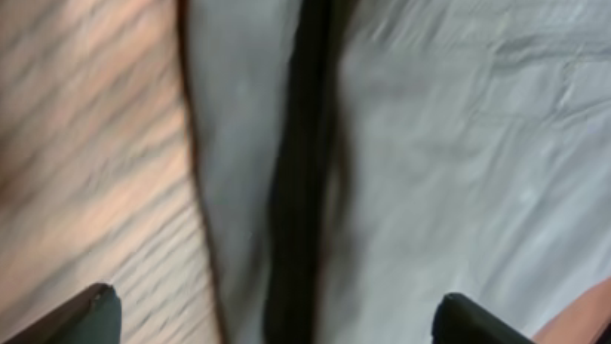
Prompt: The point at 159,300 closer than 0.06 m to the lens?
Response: nope

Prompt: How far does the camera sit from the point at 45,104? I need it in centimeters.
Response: 10.1 cm

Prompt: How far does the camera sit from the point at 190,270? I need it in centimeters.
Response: 14.0 cm

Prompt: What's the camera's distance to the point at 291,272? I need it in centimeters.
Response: 15.8 cm

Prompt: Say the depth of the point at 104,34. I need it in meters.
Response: 0.104 m

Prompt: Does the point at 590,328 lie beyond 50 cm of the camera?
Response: nope

